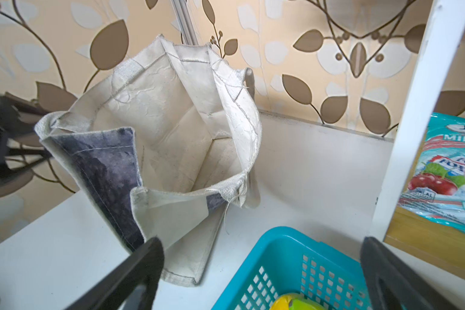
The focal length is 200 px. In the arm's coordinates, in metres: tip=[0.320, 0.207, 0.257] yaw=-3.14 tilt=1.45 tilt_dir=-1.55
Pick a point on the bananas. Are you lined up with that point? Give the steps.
Bananas: at (298, 308)
Spot straight below the gripper: below the picture
Gap right in the picture ≈ 0.014 m
Gap up in the picture ≈ 0.033 m
Picture right, in the arm's axes = (cos(yaw), sin(yaw)) = (cos(-3.14), sin(-3.14)) = (-1.000, -0.002)
Picture up, in the arm's axes = (-sin(yaw), cos(yaw)) = (0.002, -1.000)
Move = gap right × picture right + gap up × picture up = 0.014 × (-1.000, -0.002) + 0.033 × (0.002, -1.000) = (-0.014, -0.033) m
Goal = tip + move = (0.320, 0.207) + (-0.014, -0.033) = (0.306, 0.174) m
Length of the move = √((-0.014)² + (-0.033)²) = 0.036 m
Lined up (within 0.02 m)? 0.036 ≥ 0.02, so no
